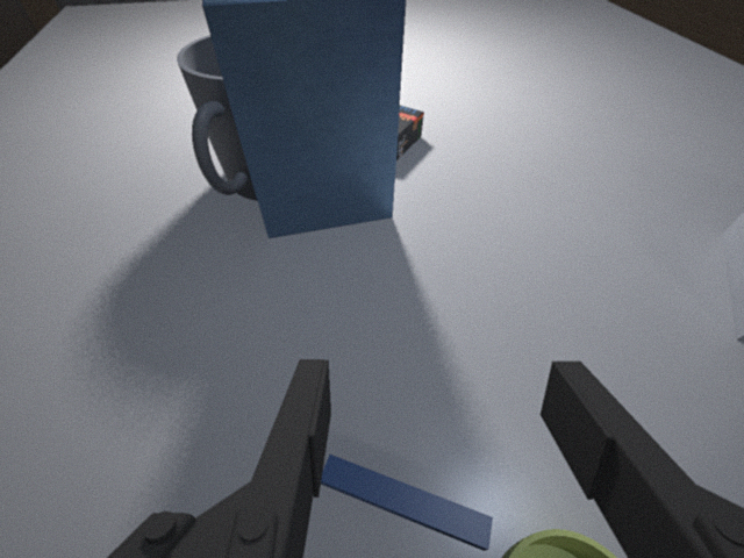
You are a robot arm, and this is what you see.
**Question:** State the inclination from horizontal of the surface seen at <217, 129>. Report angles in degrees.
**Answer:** 86

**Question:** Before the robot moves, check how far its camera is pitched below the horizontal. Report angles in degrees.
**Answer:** 50

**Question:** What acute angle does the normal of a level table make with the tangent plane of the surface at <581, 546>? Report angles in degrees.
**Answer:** 3

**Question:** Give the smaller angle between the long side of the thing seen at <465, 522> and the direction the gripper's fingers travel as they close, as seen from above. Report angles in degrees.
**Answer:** 19

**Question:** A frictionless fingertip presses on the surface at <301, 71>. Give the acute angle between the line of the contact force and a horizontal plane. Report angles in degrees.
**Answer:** 0

